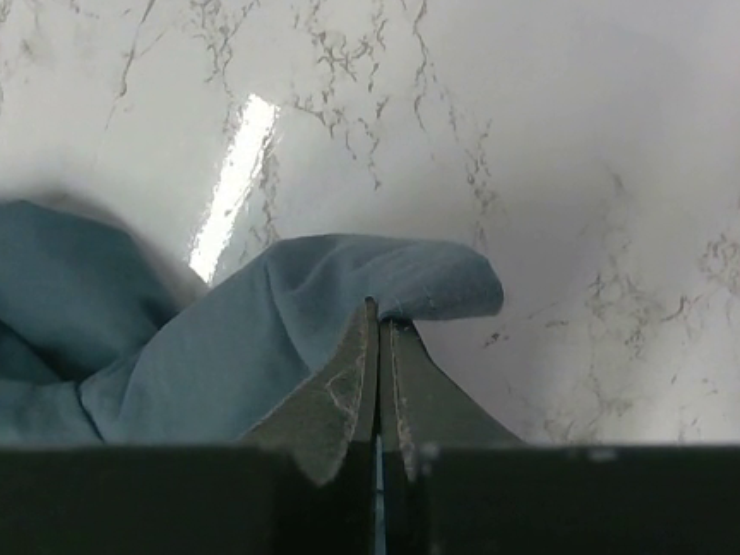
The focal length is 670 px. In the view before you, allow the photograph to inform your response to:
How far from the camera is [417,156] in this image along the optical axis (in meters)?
0.289

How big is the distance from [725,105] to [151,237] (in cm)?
26.0

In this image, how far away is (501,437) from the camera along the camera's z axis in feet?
0.270

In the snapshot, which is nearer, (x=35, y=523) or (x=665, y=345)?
(x=35, y=523)

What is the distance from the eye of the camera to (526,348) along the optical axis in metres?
0.299

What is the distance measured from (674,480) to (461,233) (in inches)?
10.34

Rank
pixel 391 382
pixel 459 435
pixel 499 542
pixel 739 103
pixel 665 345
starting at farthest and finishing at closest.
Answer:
pixel 665 345
pixel 739 103
pixel 391 382
pixel 459 435
pixel 499 542

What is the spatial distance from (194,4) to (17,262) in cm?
14.5

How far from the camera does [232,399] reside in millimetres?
278

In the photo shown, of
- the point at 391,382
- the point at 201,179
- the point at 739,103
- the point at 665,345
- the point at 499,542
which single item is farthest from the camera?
the point at 201,179

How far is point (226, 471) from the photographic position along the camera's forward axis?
0.034m

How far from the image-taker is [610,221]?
11.00 inches

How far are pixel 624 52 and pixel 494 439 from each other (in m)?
0.231

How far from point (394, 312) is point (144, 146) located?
0.216 m

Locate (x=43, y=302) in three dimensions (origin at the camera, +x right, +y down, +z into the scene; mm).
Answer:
(-151, 11, 314)

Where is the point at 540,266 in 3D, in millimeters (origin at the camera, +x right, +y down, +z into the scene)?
(74, -5, 290)

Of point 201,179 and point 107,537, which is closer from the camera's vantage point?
point 107,537

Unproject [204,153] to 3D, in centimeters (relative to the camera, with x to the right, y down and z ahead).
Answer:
(-7.6, -5.7, 30.8)

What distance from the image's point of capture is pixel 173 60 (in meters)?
0.300

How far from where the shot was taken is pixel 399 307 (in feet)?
0.470

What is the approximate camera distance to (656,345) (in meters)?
0.288

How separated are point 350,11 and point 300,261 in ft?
0.371

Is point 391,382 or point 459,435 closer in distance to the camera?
point 459,435
